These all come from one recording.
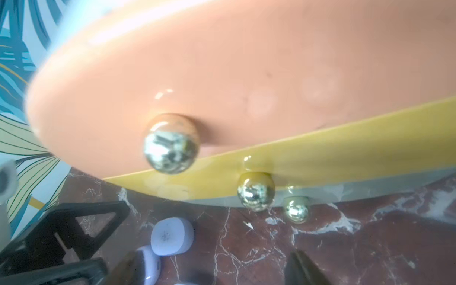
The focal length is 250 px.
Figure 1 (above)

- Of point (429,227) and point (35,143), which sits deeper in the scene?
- point (35,143)
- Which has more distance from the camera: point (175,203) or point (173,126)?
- point (175,203)
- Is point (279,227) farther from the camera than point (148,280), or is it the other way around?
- point (148,280)
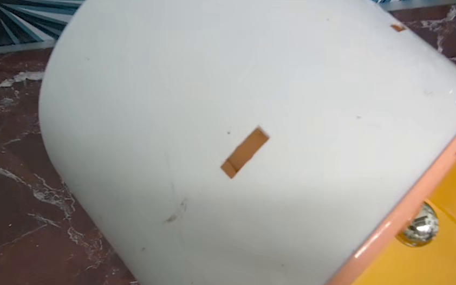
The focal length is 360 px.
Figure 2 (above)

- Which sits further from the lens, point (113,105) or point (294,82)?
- point (113,105)
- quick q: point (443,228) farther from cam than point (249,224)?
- yes
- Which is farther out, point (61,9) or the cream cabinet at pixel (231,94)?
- point (61,9)
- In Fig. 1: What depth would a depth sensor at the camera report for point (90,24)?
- 5.6 cm
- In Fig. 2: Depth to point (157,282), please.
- 18.1 cm
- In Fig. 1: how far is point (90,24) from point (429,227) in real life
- 26.9 cm
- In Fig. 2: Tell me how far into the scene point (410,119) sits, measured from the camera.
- 14.9 cm
